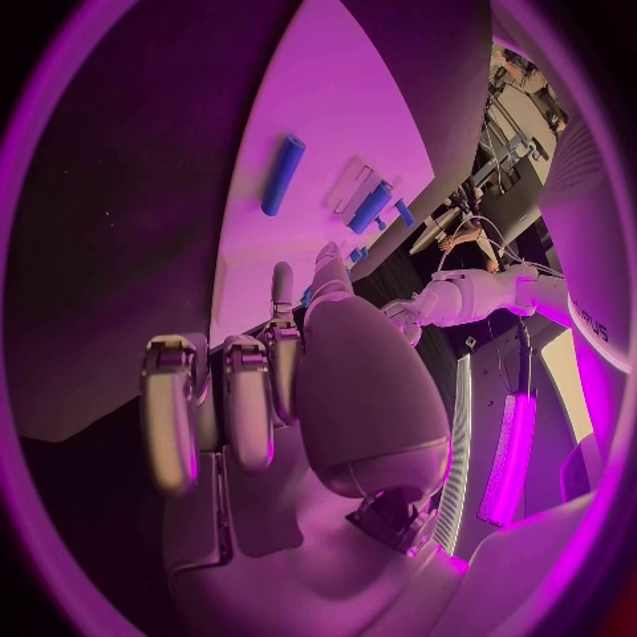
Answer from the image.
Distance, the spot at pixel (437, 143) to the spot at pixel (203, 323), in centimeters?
42.3
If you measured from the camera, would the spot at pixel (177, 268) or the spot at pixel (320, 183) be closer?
spot at pixel (177, 268)
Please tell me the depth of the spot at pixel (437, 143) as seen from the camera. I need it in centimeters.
19.2
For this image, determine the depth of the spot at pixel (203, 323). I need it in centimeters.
22.7
